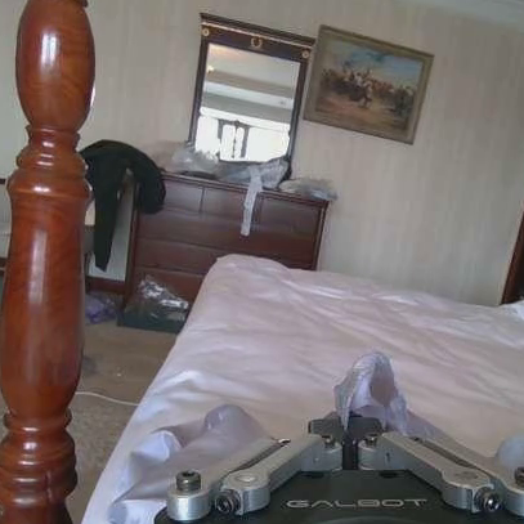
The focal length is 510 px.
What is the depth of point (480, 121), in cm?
368.0
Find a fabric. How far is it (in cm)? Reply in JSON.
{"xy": [273, 335], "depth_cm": 86.0}
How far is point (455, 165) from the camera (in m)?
3.729
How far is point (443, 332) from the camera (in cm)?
120.1
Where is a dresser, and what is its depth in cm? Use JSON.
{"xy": [175, 245], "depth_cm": 312.8}
